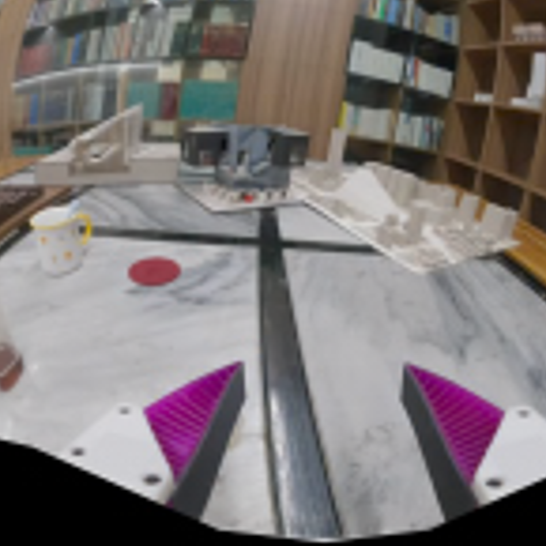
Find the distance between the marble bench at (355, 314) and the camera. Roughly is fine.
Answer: About 18 inches from the camera.
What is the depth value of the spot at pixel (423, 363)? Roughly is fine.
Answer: Looks like 15 inches.
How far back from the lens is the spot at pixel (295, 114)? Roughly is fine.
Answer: About 85 inches from the camera.
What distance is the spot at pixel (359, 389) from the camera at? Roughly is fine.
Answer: 13 inches.
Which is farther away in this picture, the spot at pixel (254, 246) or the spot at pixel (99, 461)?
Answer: That would be the spot at pixel (254, 246).
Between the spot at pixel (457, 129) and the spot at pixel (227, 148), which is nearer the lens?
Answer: I'd say the spot at pixel (227, 148).
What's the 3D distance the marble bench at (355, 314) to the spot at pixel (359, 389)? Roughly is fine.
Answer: Around 6 inches, point to point.
